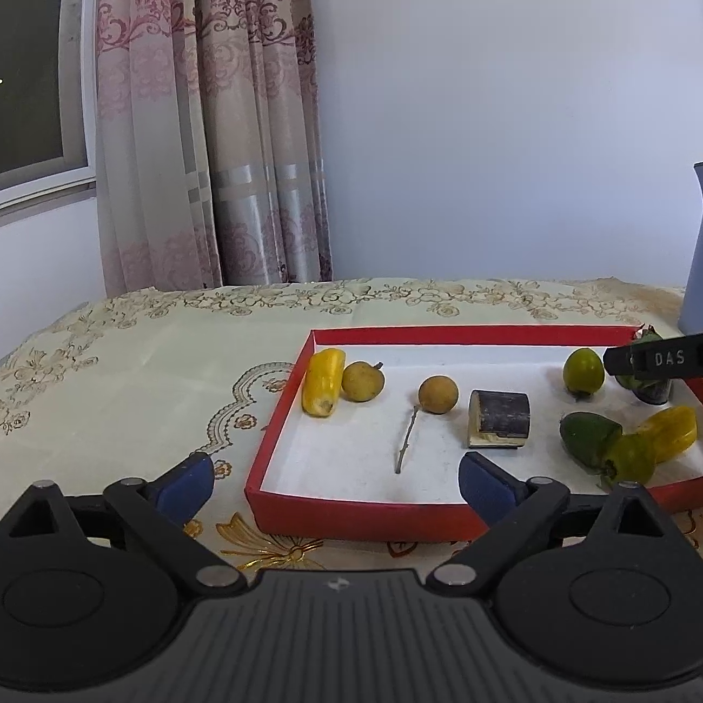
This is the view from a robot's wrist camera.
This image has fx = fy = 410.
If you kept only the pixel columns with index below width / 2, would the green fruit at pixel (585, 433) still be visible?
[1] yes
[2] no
2
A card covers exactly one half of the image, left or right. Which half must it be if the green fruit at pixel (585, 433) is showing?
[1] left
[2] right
1
